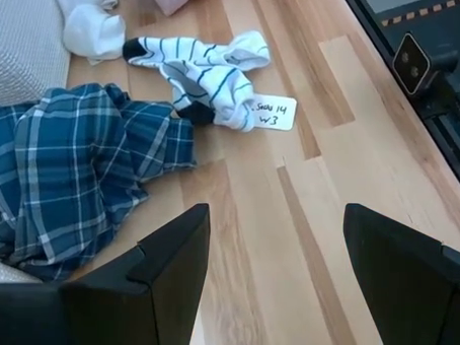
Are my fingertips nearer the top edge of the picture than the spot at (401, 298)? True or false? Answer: true
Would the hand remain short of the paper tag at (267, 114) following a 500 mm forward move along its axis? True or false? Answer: false
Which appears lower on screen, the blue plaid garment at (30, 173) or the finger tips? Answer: the finger tips
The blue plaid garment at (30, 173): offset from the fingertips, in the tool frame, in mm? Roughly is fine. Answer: 156 left / 24 down / 108 forward
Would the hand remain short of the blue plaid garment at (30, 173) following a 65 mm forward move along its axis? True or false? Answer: true
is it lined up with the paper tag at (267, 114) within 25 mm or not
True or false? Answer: true
